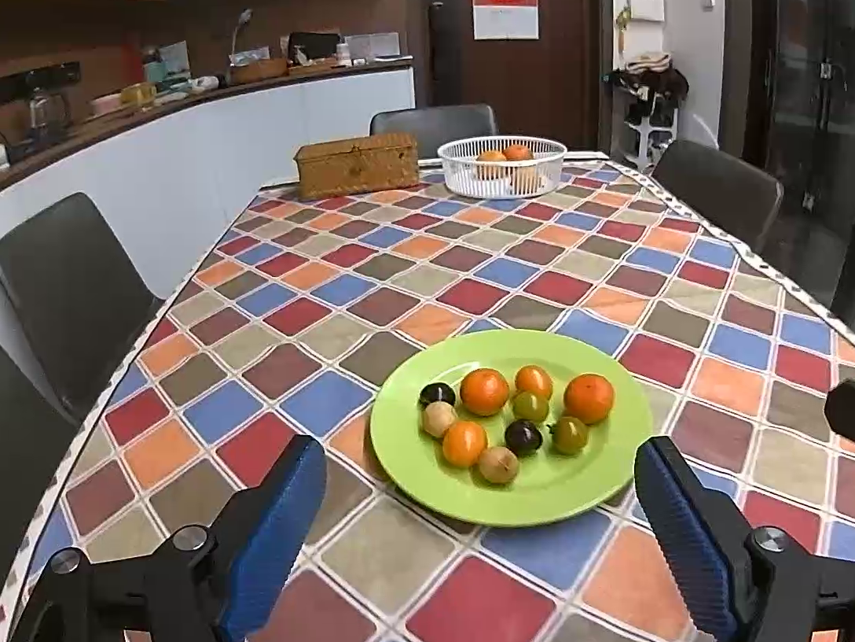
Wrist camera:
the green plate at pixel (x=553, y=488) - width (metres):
0.22
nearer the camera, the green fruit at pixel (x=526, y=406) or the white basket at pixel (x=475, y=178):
green fruit
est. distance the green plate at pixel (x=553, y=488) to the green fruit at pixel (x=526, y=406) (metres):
0.07
